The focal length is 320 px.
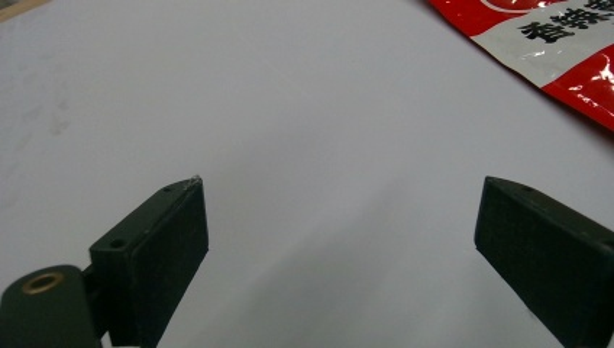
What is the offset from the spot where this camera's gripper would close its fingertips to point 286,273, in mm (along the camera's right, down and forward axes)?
(-19, 36, 25)

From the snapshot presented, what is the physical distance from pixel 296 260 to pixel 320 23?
0.180 meters

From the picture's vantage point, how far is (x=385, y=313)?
0.126 m

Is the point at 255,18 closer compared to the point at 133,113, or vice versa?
the point at 133,113

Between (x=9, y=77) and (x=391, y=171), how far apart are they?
0.952ft

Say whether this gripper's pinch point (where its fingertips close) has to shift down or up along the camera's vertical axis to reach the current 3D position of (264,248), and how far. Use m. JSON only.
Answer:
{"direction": "down", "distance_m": 0.027}

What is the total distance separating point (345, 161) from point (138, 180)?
0.378 ft

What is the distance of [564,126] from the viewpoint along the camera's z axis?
165 mm

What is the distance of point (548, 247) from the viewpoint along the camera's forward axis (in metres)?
0.070

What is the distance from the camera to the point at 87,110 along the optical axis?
0.210m

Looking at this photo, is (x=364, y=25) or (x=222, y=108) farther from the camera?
(x=364, y=25)

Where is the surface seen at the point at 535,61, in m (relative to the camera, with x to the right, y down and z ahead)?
(0.135, -0.067, 0.185)

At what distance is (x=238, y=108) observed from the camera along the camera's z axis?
0.646 ft

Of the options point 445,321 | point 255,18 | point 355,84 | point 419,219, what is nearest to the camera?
point 445,321

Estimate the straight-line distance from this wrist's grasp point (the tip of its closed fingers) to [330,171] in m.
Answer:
0.052

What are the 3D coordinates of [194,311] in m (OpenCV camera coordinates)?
(-0.048, 0.059, 0.134)

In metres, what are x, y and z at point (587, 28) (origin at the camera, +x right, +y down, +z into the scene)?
(0.170, -0.089, 0.191)

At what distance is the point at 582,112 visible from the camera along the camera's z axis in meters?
0.162

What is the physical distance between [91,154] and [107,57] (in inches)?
3.84

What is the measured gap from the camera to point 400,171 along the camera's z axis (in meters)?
0.160

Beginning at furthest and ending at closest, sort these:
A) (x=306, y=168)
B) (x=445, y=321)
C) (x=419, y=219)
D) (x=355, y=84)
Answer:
(x=355, y=84)
(x=306, y=168)
(x=419, y=219)
(x=445, y=321)

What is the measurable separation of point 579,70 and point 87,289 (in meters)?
0.238

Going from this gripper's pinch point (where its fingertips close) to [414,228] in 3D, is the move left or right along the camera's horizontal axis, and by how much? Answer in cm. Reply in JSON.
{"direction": "right", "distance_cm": 4.0}

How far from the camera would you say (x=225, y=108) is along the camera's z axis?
0.650 feet

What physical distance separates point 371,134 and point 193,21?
0.184m

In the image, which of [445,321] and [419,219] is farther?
[419,219]

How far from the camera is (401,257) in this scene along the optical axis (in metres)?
0.137
